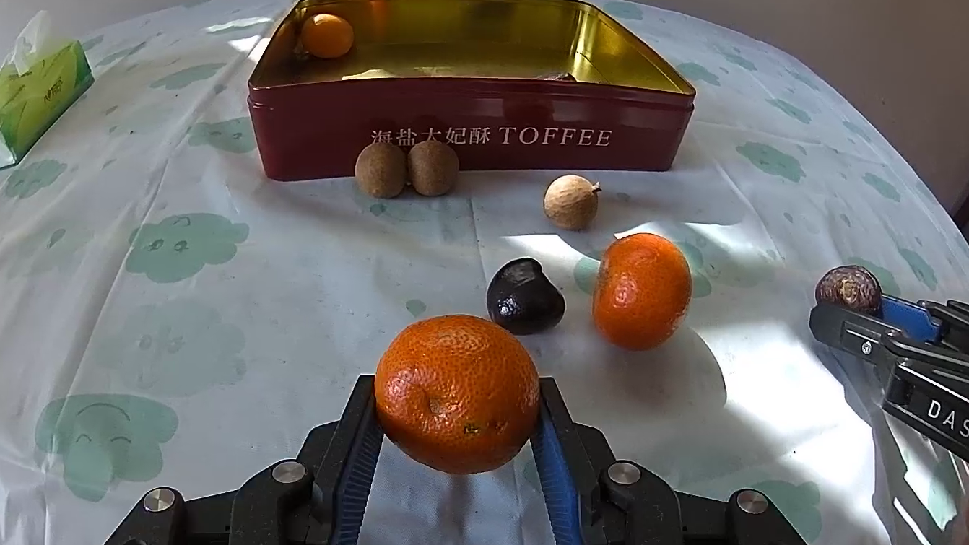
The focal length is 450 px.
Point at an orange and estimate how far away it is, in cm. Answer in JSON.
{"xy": [458, 384], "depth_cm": 9.7}
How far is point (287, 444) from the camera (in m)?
0.13
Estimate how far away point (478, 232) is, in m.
0.19
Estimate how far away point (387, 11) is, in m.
0.30
